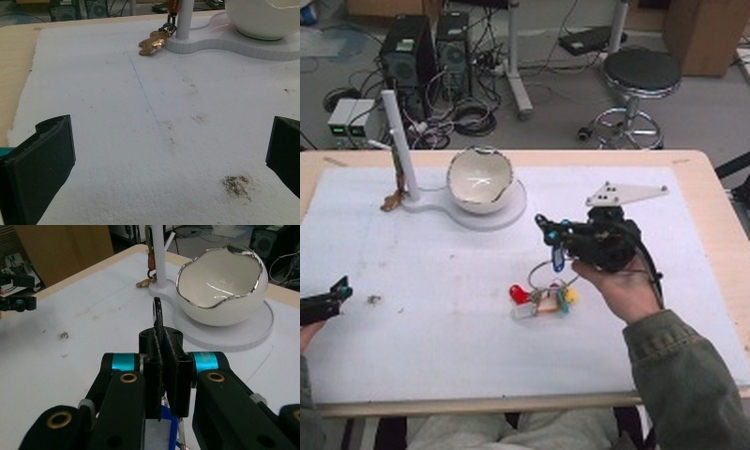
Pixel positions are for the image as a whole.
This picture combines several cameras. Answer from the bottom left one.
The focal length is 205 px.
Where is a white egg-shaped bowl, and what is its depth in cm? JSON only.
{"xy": [221, 286], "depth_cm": 36.1}
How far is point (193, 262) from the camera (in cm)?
35.0
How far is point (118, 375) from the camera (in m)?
0.072
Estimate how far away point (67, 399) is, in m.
0.300
